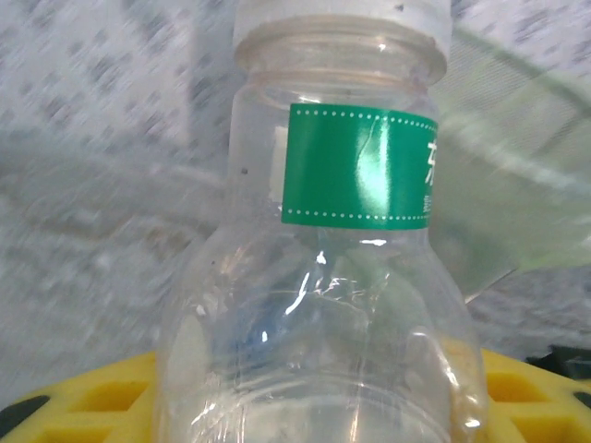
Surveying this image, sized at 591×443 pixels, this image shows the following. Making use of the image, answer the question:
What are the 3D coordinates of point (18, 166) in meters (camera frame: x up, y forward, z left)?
(0.067, 0.430, 0.338)

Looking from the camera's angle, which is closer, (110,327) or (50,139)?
(110,327)

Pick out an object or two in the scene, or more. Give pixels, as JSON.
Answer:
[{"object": "green-label bottle", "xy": [332, 258]}]

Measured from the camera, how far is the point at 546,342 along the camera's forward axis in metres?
0.505

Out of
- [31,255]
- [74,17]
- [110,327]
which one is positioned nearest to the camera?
[110,327]

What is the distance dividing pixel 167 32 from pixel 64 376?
37.0cm

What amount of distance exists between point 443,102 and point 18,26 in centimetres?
47.2

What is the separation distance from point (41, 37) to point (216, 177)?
252 mm

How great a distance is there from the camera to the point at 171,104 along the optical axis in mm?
483

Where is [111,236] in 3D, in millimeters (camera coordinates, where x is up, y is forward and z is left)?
(-17, 406, 213)

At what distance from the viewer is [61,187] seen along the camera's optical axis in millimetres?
429

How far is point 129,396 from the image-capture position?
7.2cm

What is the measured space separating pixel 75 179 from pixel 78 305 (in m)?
0.178

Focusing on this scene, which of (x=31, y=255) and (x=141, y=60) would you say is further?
(x=141, y=60)

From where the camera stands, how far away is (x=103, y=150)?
498 millimetres

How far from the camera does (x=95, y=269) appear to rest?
0.375 meters

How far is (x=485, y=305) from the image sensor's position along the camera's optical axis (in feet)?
1.693

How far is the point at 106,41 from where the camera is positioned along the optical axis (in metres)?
0.411
